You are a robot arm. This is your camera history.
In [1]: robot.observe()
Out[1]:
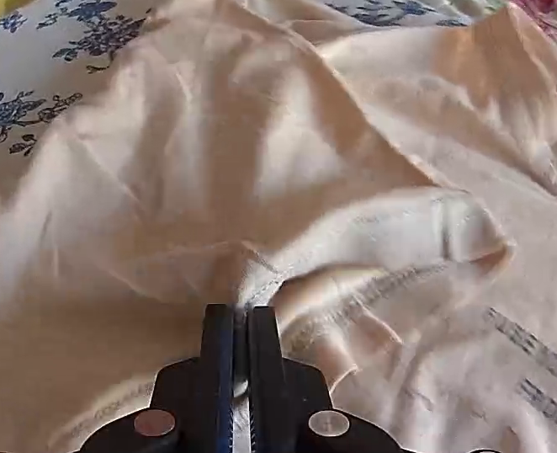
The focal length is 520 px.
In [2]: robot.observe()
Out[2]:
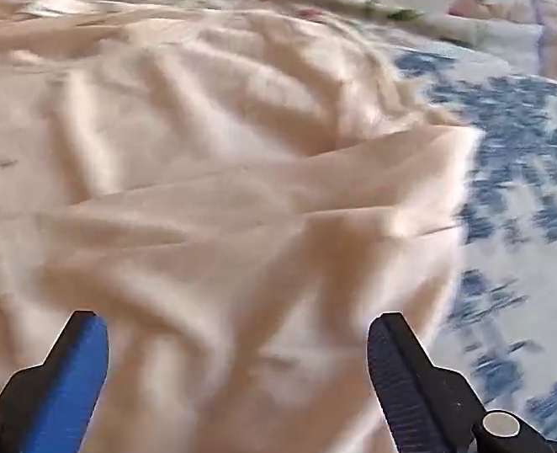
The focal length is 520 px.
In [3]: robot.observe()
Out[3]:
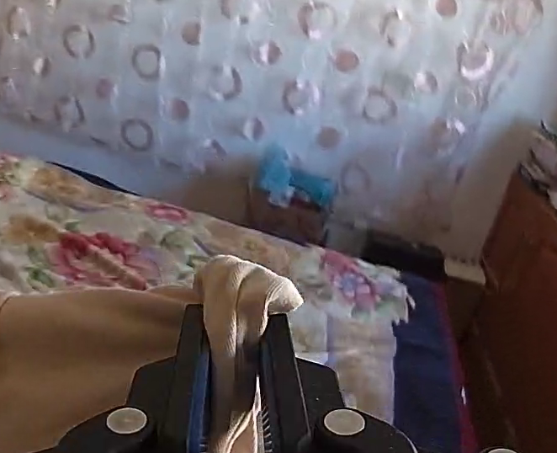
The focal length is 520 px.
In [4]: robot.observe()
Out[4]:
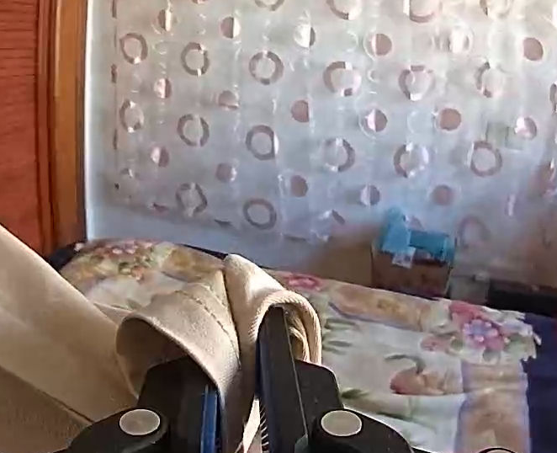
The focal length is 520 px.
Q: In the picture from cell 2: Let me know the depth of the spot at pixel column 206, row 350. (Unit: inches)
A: 6.2
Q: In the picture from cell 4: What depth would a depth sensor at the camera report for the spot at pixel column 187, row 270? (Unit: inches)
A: 59.5
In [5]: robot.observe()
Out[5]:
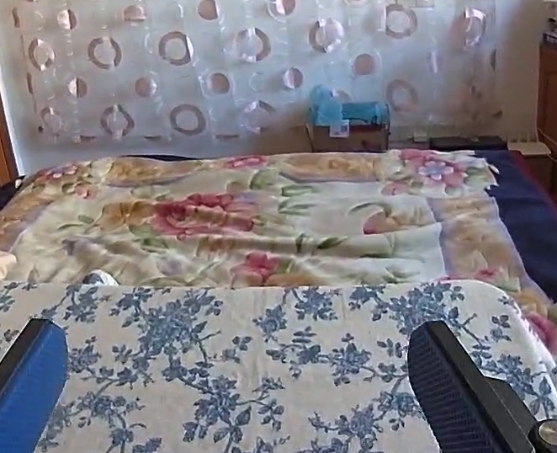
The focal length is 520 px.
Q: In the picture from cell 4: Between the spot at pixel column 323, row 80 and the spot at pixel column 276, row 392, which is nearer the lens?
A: spot at pixel column 276, row 392
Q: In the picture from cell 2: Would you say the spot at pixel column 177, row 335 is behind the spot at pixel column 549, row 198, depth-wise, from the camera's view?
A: No.
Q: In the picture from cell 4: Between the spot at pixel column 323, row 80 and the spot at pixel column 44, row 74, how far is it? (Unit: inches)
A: 44.0
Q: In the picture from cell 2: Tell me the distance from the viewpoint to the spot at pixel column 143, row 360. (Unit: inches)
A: 6.2
